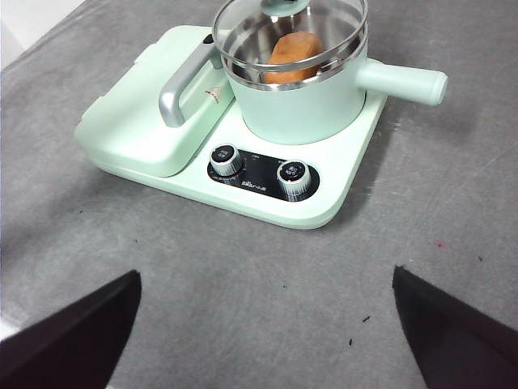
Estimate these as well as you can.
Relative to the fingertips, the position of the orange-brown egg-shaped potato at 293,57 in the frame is higher.
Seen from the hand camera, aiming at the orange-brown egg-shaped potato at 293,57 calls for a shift up.
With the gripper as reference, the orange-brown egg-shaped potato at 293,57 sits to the right.
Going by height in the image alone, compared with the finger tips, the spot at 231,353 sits lower.
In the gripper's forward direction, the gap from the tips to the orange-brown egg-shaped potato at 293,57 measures 11.6 in.
